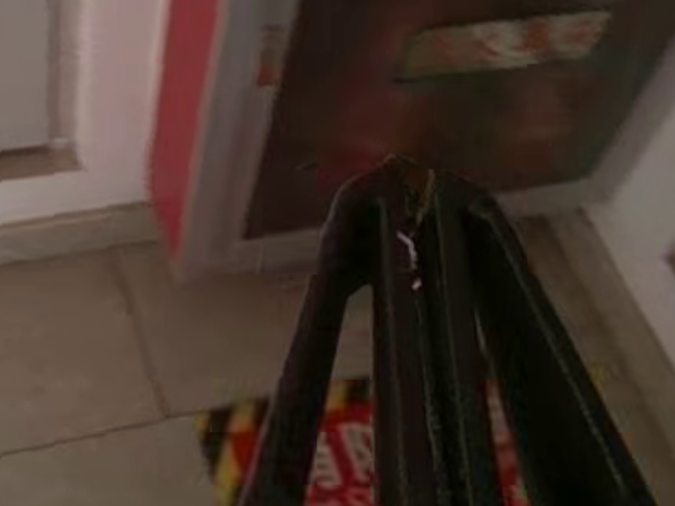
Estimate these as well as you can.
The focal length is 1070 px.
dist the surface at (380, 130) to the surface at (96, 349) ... 0.5 m
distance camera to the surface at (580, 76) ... 1.4 m
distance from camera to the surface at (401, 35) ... 1.2 m
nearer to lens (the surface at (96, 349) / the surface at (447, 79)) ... the surface at (447, 79)
